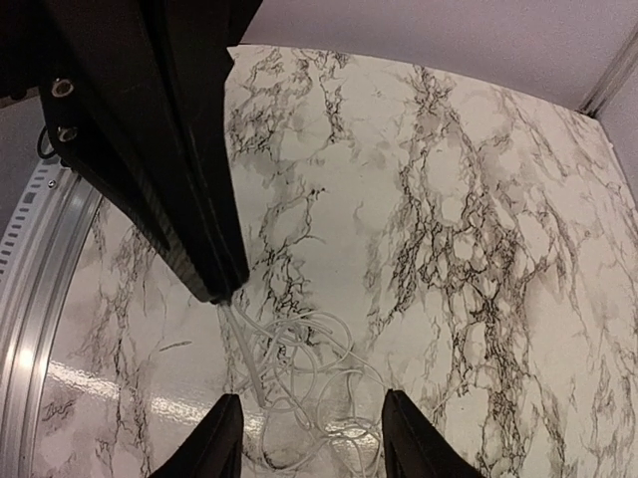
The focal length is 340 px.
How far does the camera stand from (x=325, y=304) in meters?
0.28

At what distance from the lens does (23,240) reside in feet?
0.93

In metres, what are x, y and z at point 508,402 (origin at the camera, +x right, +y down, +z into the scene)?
(0.172, 0.144, 0.240)

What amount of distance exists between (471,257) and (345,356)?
0.499 ft

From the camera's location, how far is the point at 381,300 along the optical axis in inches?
11.02

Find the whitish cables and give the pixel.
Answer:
(300,373)

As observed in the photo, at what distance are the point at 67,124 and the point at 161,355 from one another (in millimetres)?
217

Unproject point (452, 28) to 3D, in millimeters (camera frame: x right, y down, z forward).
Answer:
(218, -321, 433)

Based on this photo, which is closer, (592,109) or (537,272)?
(537,272)

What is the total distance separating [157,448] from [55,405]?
10.3 cm

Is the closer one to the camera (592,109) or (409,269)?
(409,269)

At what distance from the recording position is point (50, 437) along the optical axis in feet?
0.66

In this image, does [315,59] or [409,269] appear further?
[315,59]

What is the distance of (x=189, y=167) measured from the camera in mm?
65

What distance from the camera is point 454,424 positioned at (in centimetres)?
23.3

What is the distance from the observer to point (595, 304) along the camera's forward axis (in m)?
0.28

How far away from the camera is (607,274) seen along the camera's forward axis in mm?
302

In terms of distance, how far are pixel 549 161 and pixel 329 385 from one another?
1.288 ft
